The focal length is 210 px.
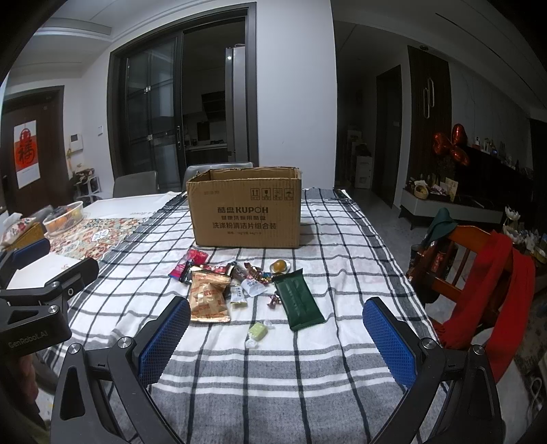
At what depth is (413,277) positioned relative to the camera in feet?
1.520

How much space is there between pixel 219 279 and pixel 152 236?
0.333 metres

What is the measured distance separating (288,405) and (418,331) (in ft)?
0.694

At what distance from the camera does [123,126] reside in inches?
59.81

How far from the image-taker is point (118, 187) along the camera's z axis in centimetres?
96.3

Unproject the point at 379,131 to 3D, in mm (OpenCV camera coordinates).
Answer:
(1684, -1713, 2865)

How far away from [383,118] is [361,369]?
3625 millimetres

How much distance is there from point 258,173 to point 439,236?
0.521 m

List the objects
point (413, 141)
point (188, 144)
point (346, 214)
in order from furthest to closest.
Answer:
point (188, 144), point (413, 141), point (346, 214)

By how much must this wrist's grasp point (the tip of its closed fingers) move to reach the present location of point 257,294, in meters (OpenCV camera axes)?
(-0.031, 0.057, 0.197)

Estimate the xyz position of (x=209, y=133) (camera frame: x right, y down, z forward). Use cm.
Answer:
(-128.4, -196.3, 357.0)

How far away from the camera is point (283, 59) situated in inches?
45.45

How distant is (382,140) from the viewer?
2.881 metres

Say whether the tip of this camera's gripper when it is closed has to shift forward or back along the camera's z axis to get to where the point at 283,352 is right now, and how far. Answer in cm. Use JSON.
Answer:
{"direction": "forward", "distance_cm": 10.7}

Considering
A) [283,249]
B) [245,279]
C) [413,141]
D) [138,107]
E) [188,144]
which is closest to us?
[245,279]

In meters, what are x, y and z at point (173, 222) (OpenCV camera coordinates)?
(-0.319, -0.039, 0.597)

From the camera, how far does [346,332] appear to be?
0.257 m

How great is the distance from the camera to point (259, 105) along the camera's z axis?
4.449ft

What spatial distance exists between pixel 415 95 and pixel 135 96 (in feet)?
9.976

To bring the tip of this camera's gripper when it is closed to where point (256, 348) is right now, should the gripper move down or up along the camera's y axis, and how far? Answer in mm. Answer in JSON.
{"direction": "down", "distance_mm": 108}

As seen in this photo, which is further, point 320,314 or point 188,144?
point 188,144

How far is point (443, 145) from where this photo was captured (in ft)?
5.817

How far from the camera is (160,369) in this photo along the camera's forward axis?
0.214 feet

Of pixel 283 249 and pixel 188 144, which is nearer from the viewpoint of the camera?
pixel 283 249

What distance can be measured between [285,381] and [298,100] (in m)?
1.616

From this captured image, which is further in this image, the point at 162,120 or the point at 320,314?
the point at 162,120

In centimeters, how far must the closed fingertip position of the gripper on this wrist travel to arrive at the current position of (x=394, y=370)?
8.3
